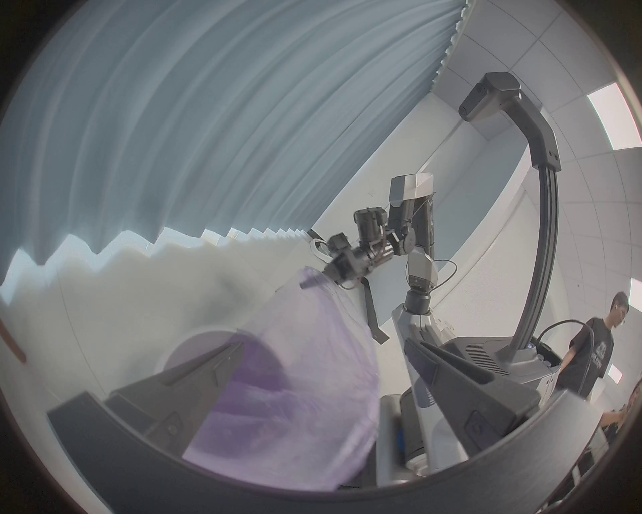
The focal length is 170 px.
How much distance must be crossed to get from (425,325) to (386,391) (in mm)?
625

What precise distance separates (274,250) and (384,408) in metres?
1.122

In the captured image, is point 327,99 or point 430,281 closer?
point 430,281

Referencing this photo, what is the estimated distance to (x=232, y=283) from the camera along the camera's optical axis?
71.7cm

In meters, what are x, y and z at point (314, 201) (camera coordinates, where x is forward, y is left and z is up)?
(1.624, 0.061, 0.544)

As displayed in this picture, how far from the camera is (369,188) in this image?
2.004 metres

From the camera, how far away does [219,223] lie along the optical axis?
0.772 m

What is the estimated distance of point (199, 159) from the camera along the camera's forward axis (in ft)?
1.559

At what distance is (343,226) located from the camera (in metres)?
2.145

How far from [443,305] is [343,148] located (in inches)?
80.98

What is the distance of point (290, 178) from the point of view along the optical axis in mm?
1007

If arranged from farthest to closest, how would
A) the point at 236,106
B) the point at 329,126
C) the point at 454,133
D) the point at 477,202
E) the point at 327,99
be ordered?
the point at 454,133, the point at 477,202, the point at 329,126, the point at 327,99, the point at 236,106

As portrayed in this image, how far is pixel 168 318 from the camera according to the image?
15.45 inches

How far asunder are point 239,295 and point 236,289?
0.102 ft

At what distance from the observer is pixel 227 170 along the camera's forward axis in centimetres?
56.1

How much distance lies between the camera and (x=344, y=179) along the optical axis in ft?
6.014

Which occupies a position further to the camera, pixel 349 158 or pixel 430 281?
pixel 349 158

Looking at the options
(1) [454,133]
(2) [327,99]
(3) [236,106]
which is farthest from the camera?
(1) [454,133]

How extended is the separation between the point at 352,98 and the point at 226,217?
968 mm

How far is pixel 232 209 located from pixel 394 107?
5.557 feet

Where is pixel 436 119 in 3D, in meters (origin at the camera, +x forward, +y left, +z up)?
(1.621, -1.519, 1.813)

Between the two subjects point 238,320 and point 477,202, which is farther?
point 477,202

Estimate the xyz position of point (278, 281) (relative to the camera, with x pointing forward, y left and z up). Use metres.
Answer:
(0.968, 0.244, -0.136)
